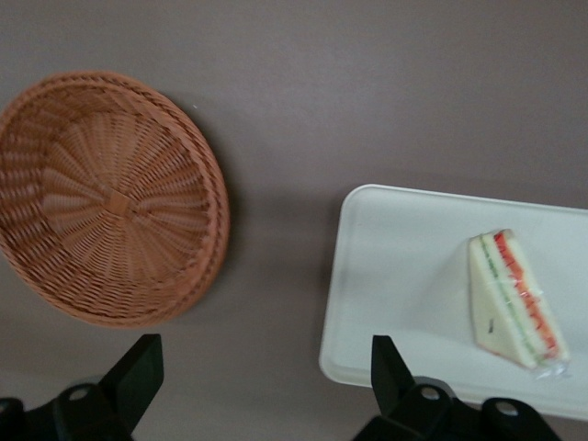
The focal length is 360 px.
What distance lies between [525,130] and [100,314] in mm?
539

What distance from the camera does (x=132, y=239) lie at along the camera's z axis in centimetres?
44.7

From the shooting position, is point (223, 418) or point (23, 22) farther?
point (223, 418)

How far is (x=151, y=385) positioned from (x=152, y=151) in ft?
1.102

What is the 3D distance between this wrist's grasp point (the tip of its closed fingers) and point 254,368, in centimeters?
35.9

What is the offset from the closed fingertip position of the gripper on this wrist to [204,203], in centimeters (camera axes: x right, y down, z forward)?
(-9.7, -7.8, 26.1)

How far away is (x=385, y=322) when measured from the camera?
45.4cm

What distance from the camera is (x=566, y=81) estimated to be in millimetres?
373

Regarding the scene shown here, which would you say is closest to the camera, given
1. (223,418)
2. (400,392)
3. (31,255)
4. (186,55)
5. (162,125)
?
(400,392)

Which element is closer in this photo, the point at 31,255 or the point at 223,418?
the point at 31,255

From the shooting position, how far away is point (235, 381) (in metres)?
0.496

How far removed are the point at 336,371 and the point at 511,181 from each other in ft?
1.042

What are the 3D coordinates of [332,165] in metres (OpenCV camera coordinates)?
(0.042, -0.069, 0.416)

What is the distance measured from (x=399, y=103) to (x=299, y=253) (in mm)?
209

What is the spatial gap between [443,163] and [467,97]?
0.073 metres

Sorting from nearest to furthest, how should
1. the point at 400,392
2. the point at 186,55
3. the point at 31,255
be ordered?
the point at 400,392 < the point at 186,55 < the point at 31,255

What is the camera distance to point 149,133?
41.2 cm

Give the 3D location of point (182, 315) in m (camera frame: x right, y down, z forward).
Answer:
(-0.154, 0.122, 0.480)

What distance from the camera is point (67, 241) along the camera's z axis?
1.500 feet

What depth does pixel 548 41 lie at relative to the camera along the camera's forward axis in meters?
0.367

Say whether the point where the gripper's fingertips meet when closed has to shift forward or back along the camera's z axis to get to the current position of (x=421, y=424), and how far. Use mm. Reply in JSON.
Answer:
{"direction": "back", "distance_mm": 74}

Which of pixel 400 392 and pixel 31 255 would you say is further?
pixel 31 255

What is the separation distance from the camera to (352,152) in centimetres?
41.0

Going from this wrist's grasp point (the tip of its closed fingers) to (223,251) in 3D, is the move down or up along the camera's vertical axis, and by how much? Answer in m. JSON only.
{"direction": "up", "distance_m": 0.024}

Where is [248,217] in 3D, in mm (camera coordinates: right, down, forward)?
(-59, -10, 439)

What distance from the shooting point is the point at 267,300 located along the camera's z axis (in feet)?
1.519

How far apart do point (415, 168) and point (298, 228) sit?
0.154 metres
